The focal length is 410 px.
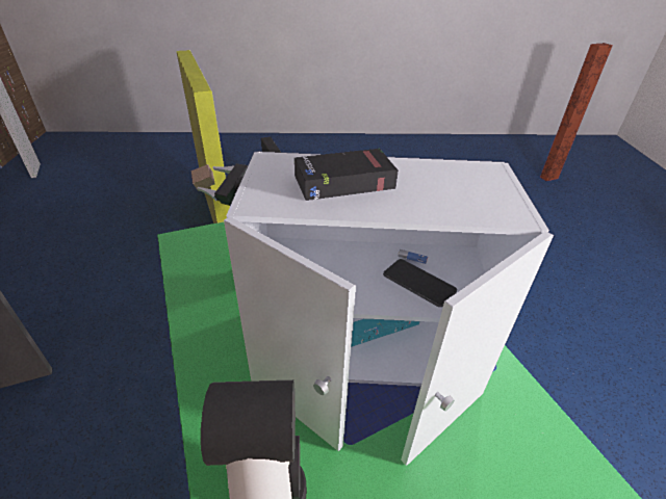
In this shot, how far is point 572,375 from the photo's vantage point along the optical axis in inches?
78.16

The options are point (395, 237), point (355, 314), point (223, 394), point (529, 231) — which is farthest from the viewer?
point (395, 237)

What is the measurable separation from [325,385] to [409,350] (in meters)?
0.394

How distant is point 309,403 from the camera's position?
2.653 ft

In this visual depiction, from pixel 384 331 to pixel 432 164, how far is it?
433 millimetres

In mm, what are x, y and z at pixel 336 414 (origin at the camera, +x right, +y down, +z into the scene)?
(7, 301, 755)

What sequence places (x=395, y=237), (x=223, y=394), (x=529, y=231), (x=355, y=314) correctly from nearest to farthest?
(x=223, y=394) → (x=529, y=231) → (x=355, y=314) → (x=395, y=237)

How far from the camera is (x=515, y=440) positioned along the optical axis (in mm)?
862

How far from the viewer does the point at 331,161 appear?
2.473 feet

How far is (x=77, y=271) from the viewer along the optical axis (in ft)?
8.110

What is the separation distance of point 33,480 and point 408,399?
5.062ft

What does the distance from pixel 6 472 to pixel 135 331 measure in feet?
2.419

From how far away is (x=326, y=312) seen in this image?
0.612 meters

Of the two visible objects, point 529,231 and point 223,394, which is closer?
point 223,394

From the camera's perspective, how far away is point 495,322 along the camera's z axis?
0.705 metres

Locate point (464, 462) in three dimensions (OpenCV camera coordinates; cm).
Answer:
(26.3, 42.4, 82.5)

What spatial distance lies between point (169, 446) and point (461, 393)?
1.364 meters

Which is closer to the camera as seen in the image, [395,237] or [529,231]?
[529,231]

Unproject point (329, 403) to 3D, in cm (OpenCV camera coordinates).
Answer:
(-0.7, 28.2, 75.3)

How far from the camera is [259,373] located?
89.8 cm

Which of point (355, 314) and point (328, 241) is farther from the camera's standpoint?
point (328, 241)

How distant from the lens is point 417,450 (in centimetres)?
81.2

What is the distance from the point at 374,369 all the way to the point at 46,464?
147.7 cm
